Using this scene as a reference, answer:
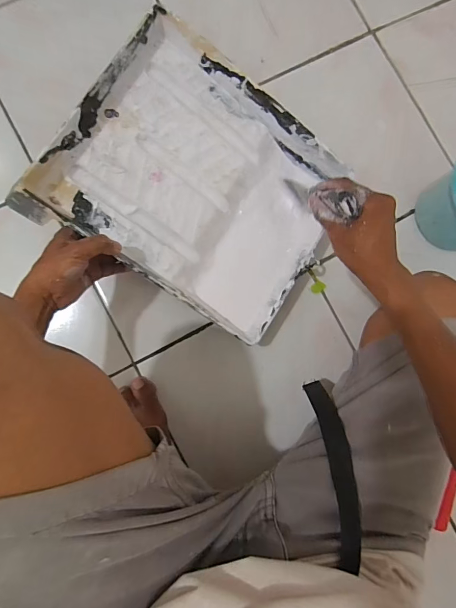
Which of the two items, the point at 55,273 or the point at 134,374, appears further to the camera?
the point at 134,374

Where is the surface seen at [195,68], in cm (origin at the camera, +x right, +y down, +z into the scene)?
(-4.5, -32.2, 47.7)

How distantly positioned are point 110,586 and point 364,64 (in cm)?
76.2

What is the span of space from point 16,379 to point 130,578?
172mm

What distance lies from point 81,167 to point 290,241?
1.001 ft

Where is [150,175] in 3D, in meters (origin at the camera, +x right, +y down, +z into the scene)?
(-0.102, -0.168, 0.461)

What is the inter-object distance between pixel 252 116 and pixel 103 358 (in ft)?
1.354

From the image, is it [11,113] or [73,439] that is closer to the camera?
[73,439]

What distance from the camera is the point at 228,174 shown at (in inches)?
19.95

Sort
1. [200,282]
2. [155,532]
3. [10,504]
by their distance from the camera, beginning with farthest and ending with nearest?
[200,282], [155,532], [10,504]

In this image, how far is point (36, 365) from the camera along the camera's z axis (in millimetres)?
194

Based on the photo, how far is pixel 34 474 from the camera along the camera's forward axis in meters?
0.192

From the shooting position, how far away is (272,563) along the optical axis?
286 millimetres

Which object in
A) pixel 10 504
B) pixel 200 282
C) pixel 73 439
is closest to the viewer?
pixel 10 504

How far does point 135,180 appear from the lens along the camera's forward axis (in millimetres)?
455

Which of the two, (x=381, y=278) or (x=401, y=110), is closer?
(x=381, y=278)

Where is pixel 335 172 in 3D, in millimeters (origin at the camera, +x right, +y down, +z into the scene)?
(161, -198, 535)

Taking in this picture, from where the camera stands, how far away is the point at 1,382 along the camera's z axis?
17.7 centimetres

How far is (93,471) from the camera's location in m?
0.218

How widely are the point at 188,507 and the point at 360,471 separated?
0.186m

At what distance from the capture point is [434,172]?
1.950 feet

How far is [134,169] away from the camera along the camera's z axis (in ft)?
1.488

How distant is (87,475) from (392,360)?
35.7 cm
